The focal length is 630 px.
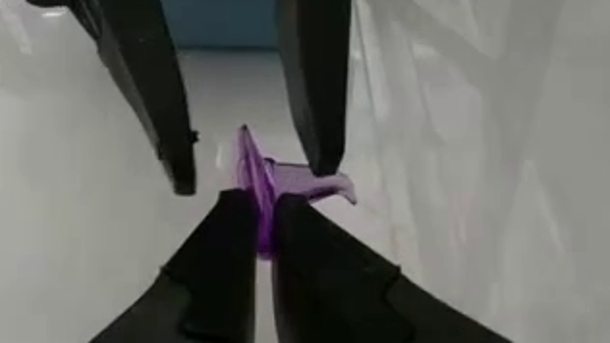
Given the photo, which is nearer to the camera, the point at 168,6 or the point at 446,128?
the point at 446,128

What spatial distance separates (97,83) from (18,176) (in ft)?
0.256

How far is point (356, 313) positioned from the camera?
0.225ft

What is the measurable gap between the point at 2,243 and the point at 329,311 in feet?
0.839

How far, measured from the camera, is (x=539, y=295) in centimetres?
26.1

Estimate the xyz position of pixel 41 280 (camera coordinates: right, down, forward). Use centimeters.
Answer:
(-11.7, 4.9, 26.9)

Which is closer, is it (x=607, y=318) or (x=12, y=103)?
(x=607, y=318)

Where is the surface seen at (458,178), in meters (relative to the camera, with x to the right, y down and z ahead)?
(0.069, 0.002, 0.302)

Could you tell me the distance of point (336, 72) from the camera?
11.5 centimetres

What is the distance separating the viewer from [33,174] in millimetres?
313

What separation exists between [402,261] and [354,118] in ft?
0.291

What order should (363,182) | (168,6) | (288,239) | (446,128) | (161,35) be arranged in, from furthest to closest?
(168,6) → (446,128) → (363,182) → (161,35) → (288,239)

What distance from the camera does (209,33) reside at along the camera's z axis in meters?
0.362

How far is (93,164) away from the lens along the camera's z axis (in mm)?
316

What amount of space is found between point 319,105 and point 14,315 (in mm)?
205

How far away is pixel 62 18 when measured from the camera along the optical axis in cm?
41.0

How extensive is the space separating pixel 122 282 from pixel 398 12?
0.778 ft

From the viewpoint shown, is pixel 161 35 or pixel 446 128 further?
pixel 446 128

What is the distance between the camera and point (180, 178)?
0.109m

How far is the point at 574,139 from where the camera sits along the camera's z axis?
31.6cm

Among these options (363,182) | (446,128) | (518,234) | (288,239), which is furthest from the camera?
(446,128)

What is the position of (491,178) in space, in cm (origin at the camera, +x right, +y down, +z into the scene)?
(8.3, 0.2, 30.1)
